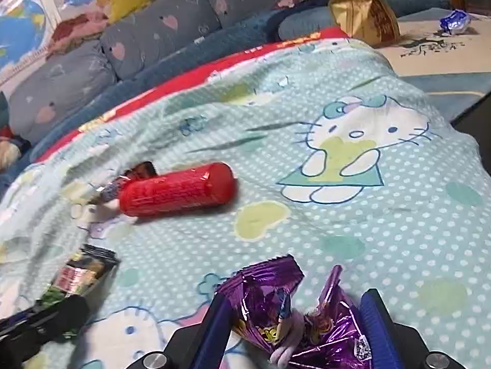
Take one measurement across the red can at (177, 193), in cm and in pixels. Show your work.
True size ≈ 2.7 cm
Edges: (173, 172), (181, 210)
Size in pixels = √((181 - 173)² + (210 - 172)²) = 39 px
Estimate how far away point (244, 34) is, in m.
1.83
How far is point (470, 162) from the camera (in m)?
0.18
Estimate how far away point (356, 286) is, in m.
0.14
